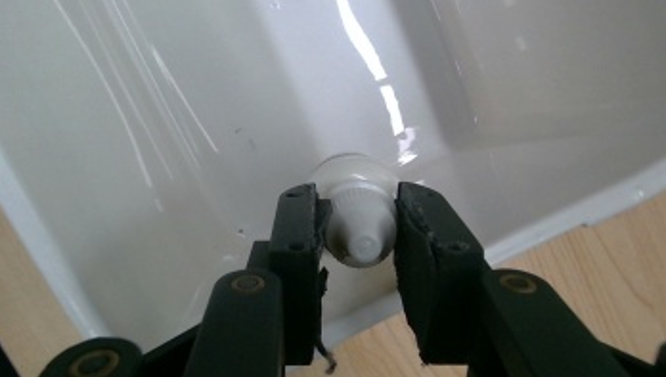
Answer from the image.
So how far away from us is the spot at pixel x=427, y=295 in this picture? [cm] 7.9 centimeters.
Which is the far one, the spot at pixel x=297, y=217 or the spot at pixel x=201, y=2? The spot at pixel x=201, y=2.
From the camera, how far is the small white bottle at x=355, y=224? [cm] 9.5 centimeters.
Looking at this photo, what's the depth of the spot at pixel x=282, y=33? [cm] 21.5 centimeters.
What's the distance from my viewpoint to the spot at pixel x=471, y=333? [cm] 7.8 centimeters.
What is the distance between the small white bottle at x=355, y=224 and the spot at pixel x=297, y=217, measured point to point? [cm] 1.4 centimeters.
